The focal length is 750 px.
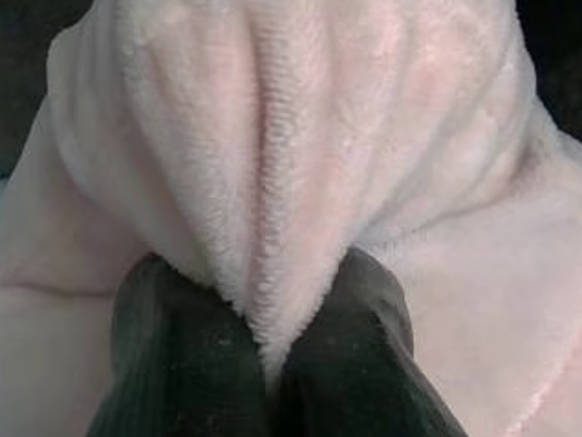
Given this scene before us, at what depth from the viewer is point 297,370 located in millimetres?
65

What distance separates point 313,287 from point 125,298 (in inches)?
0.82

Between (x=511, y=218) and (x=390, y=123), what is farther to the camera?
(x=511, y=218)

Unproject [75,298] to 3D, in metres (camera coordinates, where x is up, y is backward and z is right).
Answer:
(-0.013, -0.121, -0.036)

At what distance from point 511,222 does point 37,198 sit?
77 millimetres

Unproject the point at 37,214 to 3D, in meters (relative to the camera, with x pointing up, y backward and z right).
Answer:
(0.001, -0.118, -0.042)

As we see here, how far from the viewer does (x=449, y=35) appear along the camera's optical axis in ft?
0.26

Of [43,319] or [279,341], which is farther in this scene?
[43,319]

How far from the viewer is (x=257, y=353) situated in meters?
0.07

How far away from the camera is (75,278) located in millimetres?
120

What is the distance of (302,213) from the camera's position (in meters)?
0.07

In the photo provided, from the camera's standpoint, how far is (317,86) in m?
0.07

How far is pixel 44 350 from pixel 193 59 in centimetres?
7.1

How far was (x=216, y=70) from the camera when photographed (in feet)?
0.23

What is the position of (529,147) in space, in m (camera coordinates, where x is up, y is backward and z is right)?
(0.012, -0.129, 0.039)

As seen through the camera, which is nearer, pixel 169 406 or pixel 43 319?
pixel 169 406

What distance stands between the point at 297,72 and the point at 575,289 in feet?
0.24

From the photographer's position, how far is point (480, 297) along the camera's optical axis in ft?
0.38

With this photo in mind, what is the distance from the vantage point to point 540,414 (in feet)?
0.37

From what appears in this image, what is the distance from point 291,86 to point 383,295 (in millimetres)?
22
